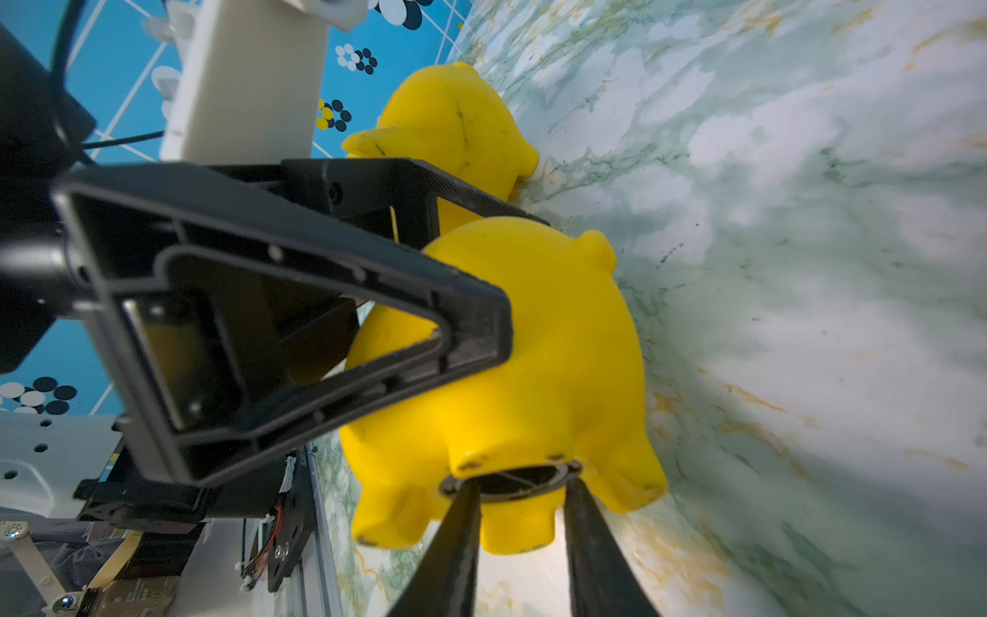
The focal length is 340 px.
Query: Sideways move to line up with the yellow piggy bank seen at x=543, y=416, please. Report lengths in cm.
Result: It comes to 0.7 cm right.
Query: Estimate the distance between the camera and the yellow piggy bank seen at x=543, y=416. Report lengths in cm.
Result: About 8.2 cm.
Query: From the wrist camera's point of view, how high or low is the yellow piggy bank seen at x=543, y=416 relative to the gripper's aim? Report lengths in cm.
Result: Move 2.9 cm up.
